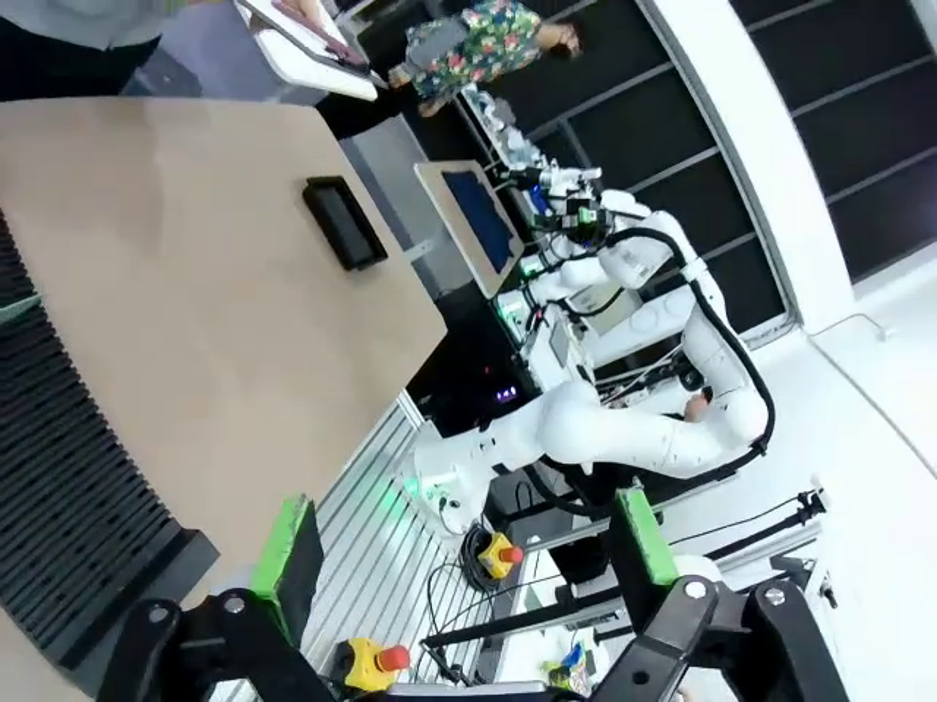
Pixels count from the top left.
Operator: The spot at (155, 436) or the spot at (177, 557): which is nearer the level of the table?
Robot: spot at (155, 436)
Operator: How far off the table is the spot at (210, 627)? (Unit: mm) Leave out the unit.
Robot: 341
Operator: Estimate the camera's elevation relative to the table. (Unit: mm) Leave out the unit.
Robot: 442
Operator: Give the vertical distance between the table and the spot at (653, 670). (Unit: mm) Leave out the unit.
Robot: 418
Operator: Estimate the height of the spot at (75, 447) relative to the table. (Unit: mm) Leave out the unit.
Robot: 27
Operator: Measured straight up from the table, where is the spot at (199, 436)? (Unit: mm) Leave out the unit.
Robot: 0
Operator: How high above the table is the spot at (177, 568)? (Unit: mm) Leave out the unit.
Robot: 50
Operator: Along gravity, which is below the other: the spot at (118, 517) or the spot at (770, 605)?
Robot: spot at (118, 517)
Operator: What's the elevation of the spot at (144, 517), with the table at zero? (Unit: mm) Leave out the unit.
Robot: 29
